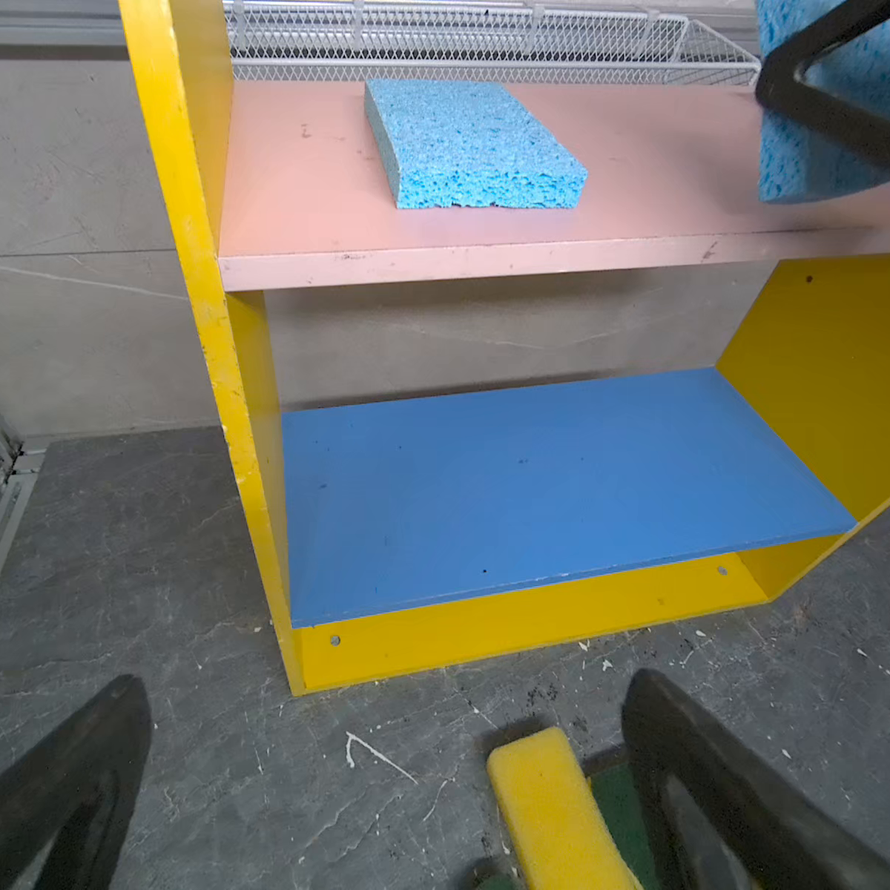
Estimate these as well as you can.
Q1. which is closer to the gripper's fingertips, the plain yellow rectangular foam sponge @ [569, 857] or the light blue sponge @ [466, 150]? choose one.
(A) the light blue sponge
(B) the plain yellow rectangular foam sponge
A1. (A) the light blue sponge

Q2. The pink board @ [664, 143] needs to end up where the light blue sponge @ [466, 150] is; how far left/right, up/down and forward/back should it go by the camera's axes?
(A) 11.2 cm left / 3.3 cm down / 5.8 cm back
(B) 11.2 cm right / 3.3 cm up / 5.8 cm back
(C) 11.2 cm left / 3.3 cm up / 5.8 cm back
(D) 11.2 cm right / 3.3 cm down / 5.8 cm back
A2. (A) 11.2 cm left / 3.3 cm down / 5.8 cm back

